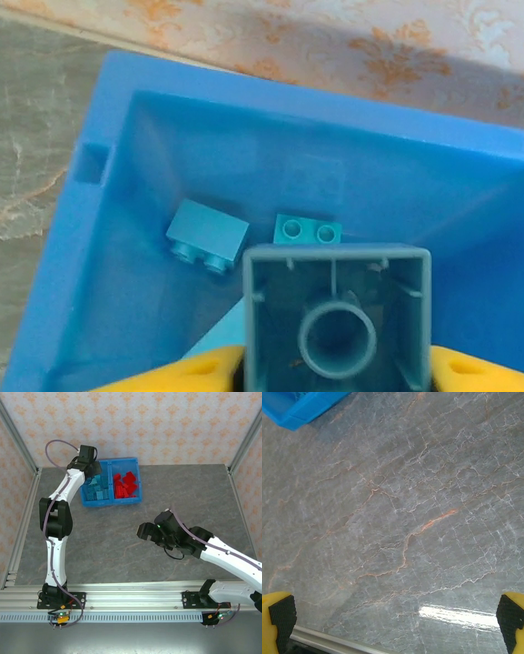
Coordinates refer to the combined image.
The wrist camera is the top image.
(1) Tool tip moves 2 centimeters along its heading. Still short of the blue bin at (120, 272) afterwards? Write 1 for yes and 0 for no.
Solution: 1
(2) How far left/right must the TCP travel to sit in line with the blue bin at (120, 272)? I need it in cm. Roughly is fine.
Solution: left 7
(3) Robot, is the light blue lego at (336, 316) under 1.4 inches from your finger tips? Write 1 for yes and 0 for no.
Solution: 1
